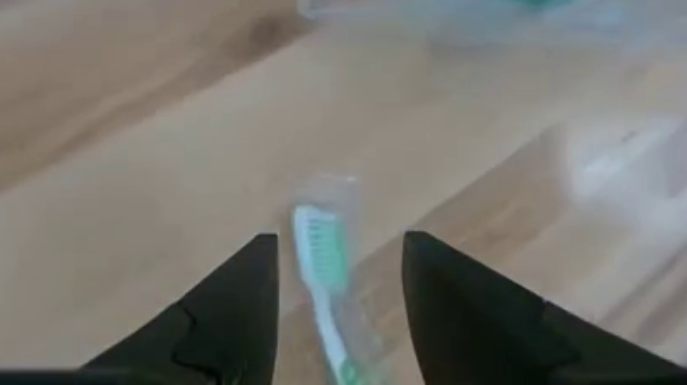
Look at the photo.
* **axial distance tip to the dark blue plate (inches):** Can't see any dark blue plate.
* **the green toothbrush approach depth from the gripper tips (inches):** 3.3
